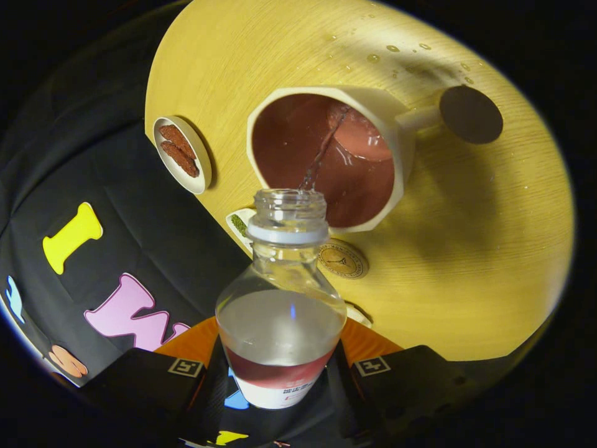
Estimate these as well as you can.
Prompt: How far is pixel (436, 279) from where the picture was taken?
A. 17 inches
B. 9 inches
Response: B.

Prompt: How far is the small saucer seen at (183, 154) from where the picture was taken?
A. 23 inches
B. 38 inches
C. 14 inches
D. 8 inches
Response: C.

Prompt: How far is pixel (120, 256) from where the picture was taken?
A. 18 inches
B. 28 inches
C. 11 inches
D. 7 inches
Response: A.

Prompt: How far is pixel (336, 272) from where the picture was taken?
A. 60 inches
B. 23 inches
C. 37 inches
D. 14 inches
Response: D.

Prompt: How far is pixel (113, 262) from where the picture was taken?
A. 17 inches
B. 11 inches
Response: A.

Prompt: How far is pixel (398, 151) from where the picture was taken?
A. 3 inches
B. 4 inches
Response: A.

